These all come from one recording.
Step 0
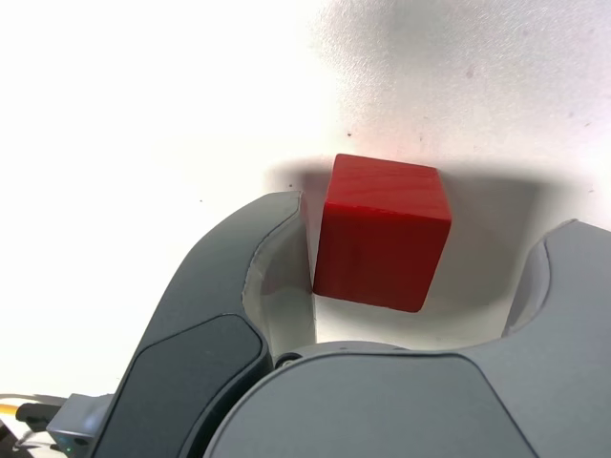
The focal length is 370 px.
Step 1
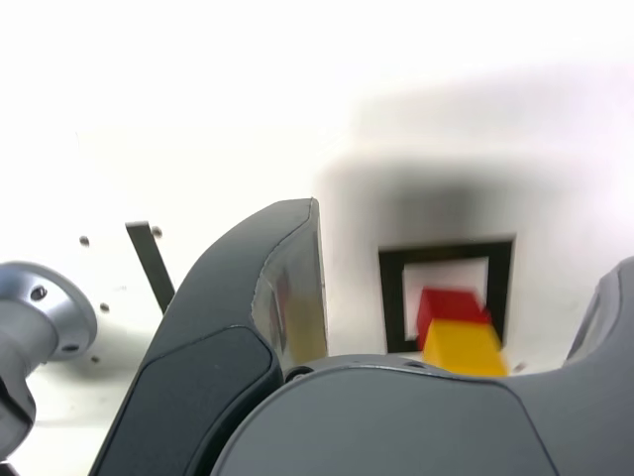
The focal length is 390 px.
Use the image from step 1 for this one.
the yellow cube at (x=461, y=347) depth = 24.8 cm
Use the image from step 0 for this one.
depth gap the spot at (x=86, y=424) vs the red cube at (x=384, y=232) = 16.9 cm
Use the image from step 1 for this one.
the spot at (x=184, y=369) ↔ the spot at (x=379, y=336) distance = 27.9 cm
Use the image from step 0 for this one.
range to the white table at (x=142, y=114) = 15.3 cm
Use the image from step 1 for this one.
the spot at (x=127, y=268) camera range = 31.8 cm
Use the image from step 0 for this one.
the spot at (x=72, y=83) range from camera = 15.1 cm
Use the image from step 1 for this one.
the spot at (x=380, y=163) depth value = 26.0 cm
